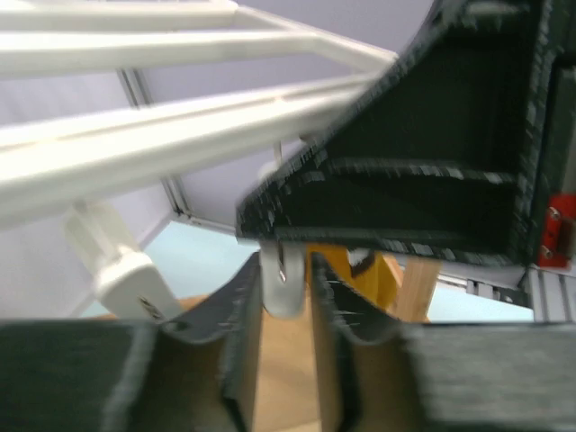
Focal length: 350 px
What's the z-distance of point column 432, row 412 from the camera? Roughly 3.3 cm.
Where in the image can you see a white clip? column 284, row 294
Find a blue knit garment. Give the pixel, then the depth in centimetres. No blue knit garment in this image.
